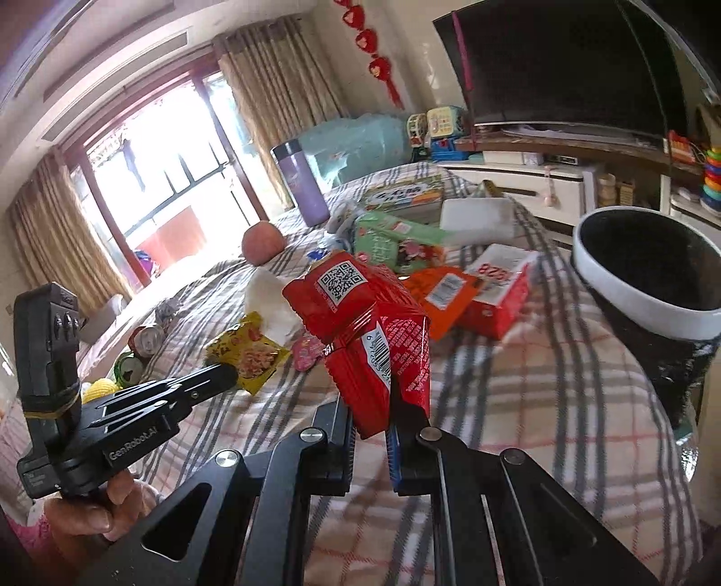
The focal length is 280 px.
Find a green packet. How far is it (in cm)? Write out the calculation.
Pixel: (401, 244)
Endpoints: (355, 232), (444, 259)
Apparent span = sqrt((444 - 355)^2 + (259 - 232)^2) = 93 px
Physical span: about 8.4 cm
Depth = focal length * physical span / apparent span = 280 * 8.4 / 93 = 25.3 cm
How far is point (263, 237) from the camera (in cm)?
49.9
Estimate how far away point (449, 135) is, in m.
1.32
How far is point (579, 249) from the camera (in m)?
0.18
